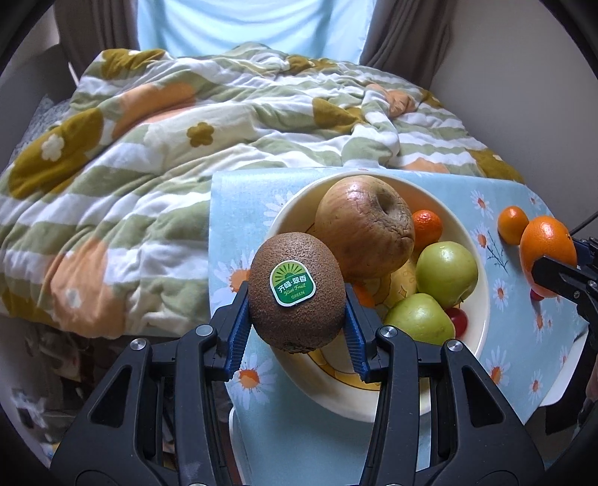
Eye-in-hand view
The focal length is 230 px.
Which direction should the red cherry at (459, 319) be pushed, away from the camera or toward the camera, so it ends up the same distance from the lens as the kiwi?
toward the camera
If a sonar at the camera pinged, whose echo would come back last, the red cherry at (459, 319) or the kiwi?
the red cherry
Were this image turned on its side clockwise, would the red cherry at (459, 319) be shown above or below the kiwi?
below
Of the red cherry at (459, 319) and the kiwi, how many sit further left in the photo than the kiwi: none or one?
none
